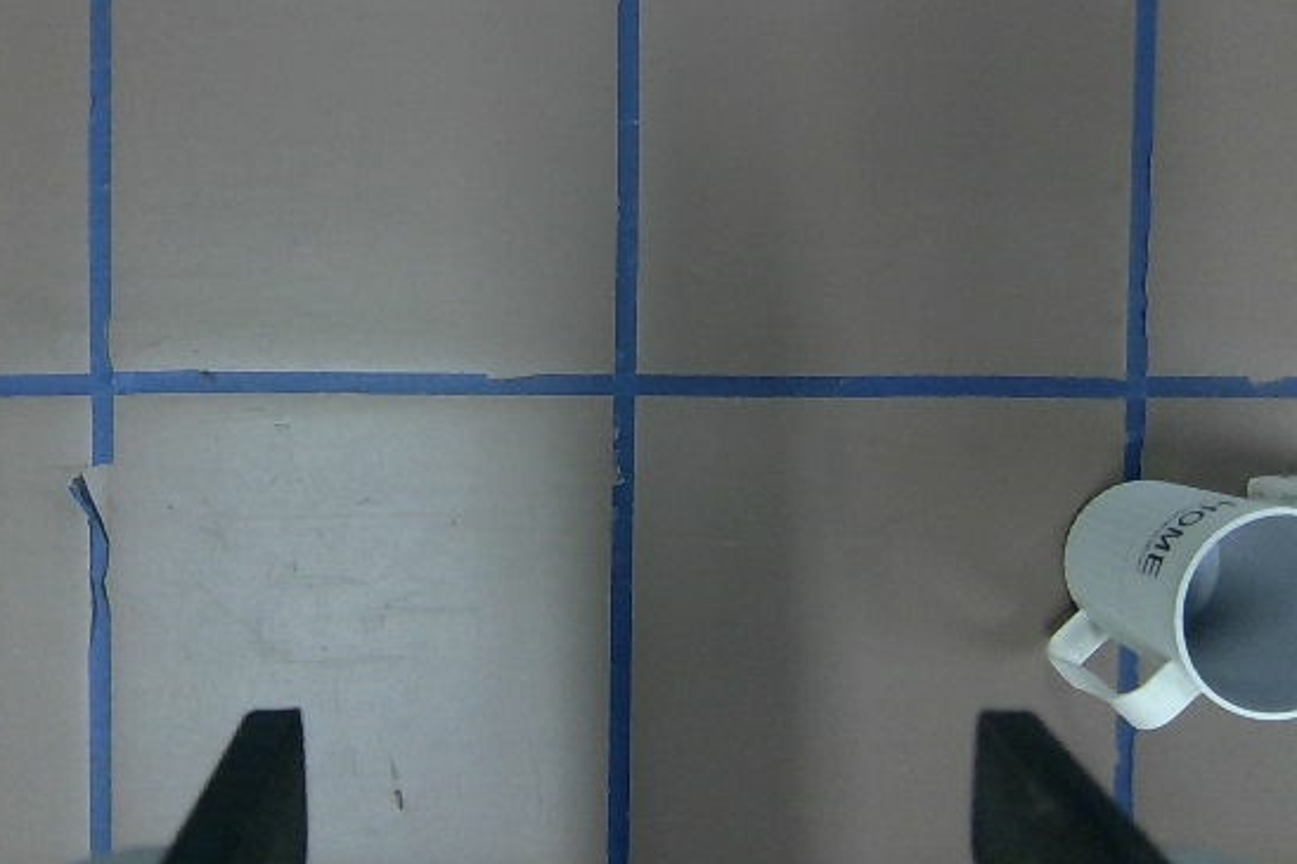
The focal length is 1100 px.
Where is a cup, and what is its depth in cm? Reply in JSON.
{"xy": [1179, 574], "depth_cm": 42.4}
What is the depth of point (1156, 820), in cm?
52.2
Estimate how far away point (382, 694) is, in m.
0.51
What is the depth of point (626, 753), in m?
0.52
